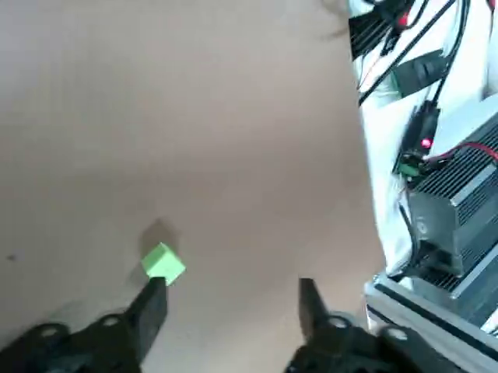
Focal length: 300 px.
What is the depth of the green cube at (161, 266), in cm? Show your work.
True size ≈ 2.2 cm
Opposite edges: (150, 278), (174, 253)
Size in pixels = sqrt((174 - 150)^2 + (278 - 253)^2) = 35 px
Distance = focal length * true size / size in pixels = 300 * 2.2 / 35 = 18.9 cm
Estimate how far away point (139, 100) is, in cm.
19.1
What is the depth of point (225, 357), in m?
0.27
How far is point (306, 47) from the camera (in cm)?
24.3
